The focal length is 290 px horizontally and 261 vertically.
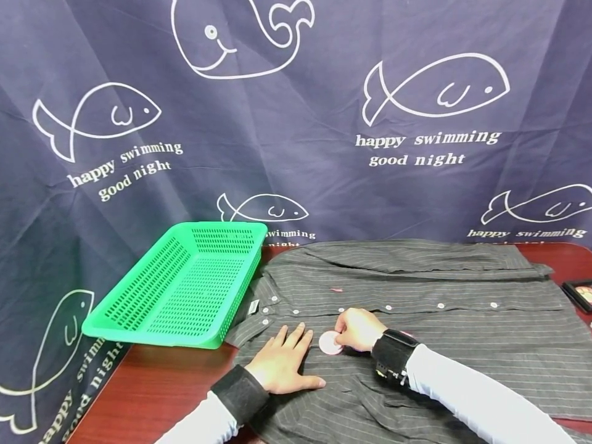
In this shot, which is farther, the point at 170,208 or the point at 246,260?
the point at 170,208

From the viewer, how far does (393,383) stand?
455mm

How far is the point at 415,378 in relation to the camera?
389mm

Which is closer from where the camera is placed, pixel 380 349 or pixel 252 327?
pixel 380 349

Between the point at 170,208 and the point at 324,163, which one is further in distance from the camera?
the point at 170,208

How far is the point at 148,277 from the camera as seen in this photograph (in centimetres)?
69.4

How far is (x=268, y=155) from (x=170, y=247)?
0.377 m

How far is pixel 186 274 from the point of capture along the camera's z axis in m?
0.772

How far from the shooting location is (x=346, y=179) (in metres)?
0.627

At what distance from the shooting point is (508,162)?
51.7 cm

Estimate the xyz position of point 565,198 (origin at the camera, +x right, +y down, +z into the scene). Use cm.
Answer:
(56.5, -5.6, 56.0)

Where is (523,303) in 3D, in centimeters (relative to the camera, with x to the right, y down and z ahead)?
(44.8, 18.0, 53.4)

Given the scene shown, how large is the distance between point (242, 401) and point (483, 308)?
47.3 centimetres

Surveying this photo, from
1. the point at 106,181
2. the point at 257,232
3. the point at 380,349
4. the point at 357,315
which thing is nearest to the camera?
the point at 380,349

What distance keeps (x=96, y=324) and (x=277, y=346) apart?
340mm

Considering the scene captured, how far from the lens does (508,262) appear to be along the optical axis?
0.594m

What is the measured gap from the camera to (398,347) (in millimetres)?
405

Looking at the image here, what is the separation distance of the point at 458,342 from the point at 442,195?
0.324 meters

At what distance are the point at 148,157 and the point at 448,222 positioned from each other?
0.708 metres

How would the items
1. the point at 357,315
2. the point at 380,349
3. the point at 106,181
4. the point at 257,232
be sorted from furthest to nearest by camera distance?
the point at 257,232, the point at 106,181, the point at 357,315, the point at 380,349

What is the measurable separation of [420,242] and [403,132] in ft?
1.075

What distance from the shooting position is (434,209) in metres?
0.638

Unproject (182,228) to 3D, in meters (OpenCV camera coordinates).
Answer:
(-0.298, 0.020, 0.802)
